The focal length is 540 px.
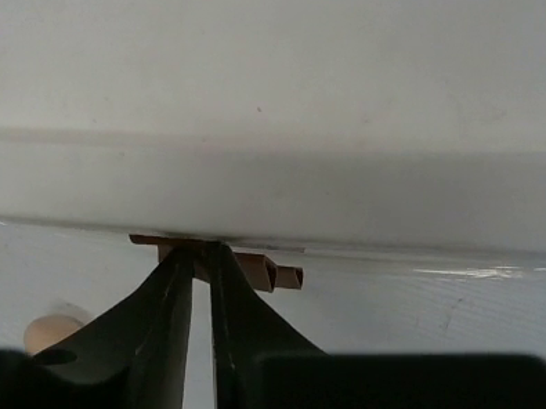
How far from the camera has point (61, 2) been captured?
112mm

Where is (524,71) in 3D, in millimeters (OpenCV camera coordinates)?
(41, -22, 92)

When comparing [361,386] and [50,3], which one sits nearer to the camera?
[361,386]

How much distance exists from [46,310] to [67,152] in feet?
0.967

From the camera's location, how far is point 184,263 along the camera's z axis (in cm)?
13.1

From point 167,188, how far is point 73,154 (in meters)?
0.022

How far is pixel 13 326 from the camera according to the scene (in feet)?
1.207

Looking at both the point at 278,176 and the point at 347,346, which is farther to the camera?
the point at 347,346

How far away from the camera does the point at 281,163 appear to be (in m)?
0.098

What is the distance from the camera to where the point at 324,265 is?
1.096ft

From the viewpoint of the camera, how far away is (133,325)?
0.290ft

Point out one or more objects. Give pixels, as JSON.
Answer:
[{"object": "brown handle", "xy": [259, 265]}]

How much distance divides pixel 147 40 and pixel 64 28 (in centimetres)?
2.0

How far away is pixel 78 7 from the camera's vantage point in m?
0.111

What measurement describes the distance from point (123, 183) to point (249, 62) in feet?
0.109

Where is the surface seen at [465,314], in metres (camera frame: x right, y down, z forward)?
(0.108, 0.062, 0.317)

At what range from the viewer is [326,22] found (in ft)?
0.324

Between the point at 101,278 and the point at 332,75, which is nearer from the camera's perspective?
the point at 332,75
